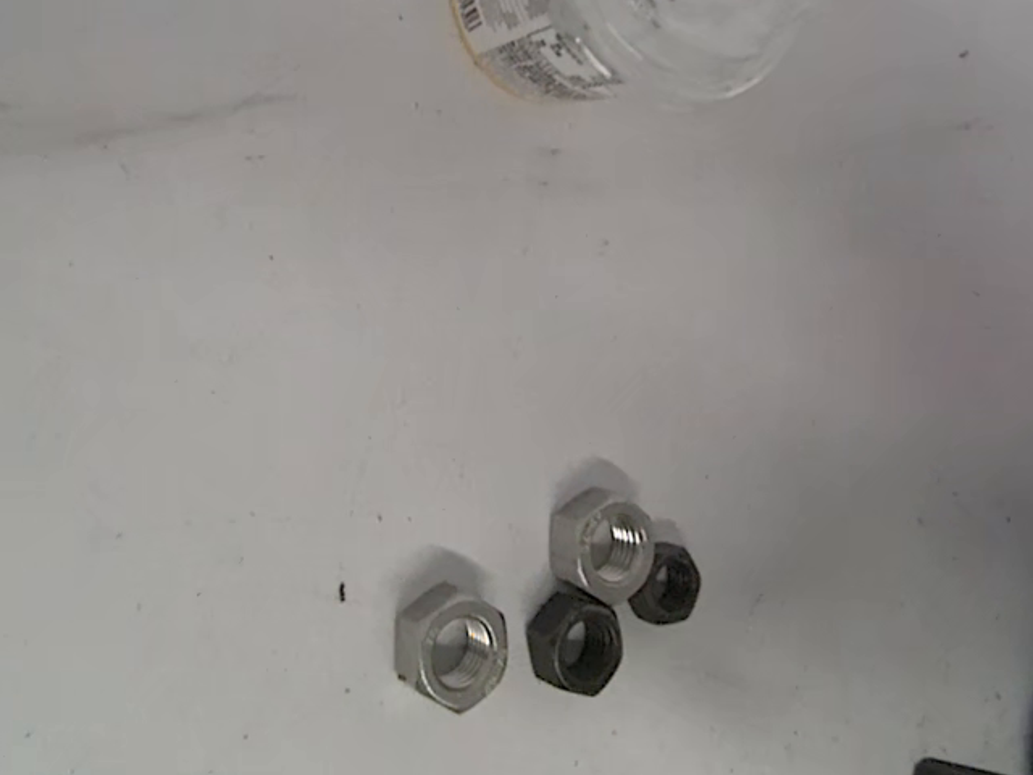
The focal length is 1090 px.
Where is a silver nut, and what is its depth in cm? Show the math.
Pixel: (446, 624)
Edges: (397, 617), (502, 675)
Apparent size = √((502 − 397)² + (675 − 617)²) = 120 px
Real size ≈ 2.9 cm
Depth = focal length × real size ÷ apparent size = 1090 × 2.9 ÷ 120 = 26.3 cm
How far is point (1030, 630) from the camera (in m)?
0.358
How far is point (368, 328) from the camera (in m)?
0.251
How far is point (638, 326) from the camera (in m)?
0.287
